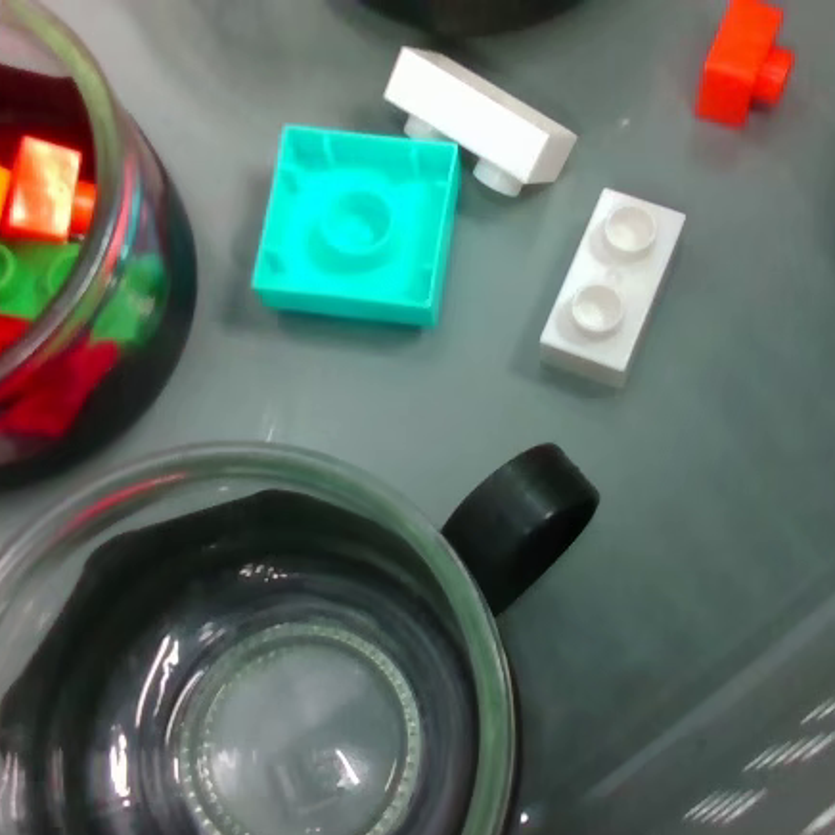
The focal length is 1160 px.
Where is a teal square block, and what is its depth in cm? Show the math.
Position in the image: (355, 225)
Edge pixels: (265, 214), (453, 238)
Size in pixels = sqrt((453 - 265)^2 + (238 - 214)^2) = 190 px
Real size ≈ 3.3 cm
Depth = focal length * real size / size in pixels = 1160 * 3.3 / 190 = 20.1 cm
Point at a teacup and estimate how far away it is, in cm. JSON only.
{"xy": [226, 719], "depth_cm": 18.8}
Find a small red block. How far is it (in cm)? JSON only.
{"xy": [744, 54], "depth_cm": 20.5}
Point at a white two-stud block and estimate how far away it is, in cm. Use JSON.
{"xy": [613, 286], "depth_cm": 19.9}
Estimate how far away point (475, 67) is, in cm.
22.3
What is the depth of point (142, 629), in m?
0.178
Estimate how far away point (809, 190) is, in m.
0.213
